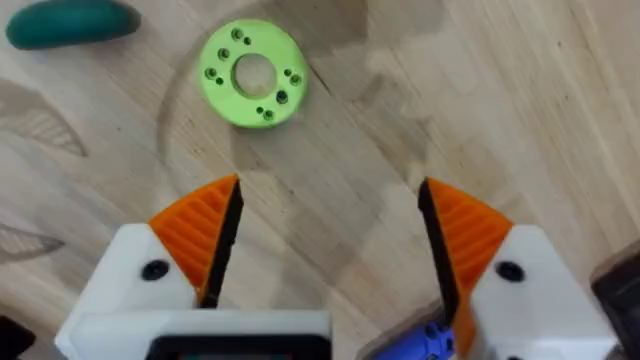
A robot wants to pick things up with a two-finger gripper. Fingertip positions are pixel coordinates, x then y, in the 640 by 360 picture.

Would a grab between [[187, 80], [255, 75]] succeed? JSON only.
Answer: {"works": true}

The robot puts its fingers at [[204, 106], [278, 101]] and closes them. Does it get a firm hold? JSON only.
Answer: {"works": false, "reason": "finger_hits_object"}

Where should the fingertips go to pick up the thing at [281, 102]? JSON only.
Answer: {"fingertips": [[192, 43], [252, 72]]}

